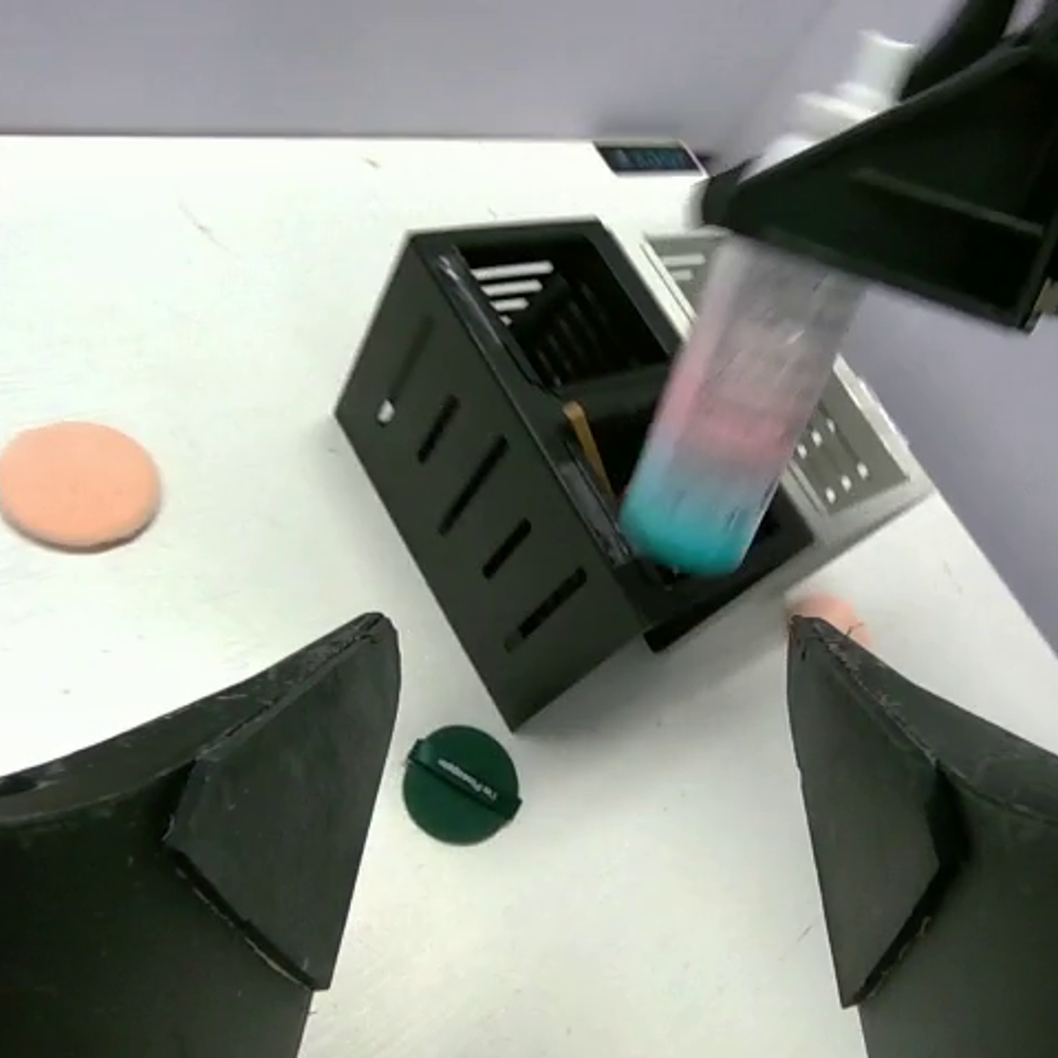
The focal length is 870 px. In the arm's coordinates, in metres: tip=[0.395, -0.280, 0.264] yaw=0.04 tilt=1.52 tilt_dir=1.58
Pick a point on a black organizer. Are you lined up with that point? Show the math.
Black organizer: pixel (501, 325)
Going straight down, the gripper lands at: (281, 918)
Gap right in the image ≈ 0.011 m
Gap up in the image ≈ 0.201 m
Image right, in the arm's axes = (cos(yaw), sin(yaw)) = (cos(0.04), sin(0.04)) = (0.999, 0.040)
Image up, in the arm's axes = (-sin(yaw), cos(yaw)) = (-0.040, 0.999)
Move = gap right · image right + gap up · image up = 0.011 · (0.999, 0.040) + 0.201 · (-0.040, 0.999) = (0.003, 0.201) m
Target = tip + move = (0.395, -0.280) + (0.003, 0.201) = (0.398, -0.079) m
Distance to move = √(0.003² + 0.201²) = 0.201 m
Lined up (within 0.02 m)? 0.201 ≥ 0.02, so no
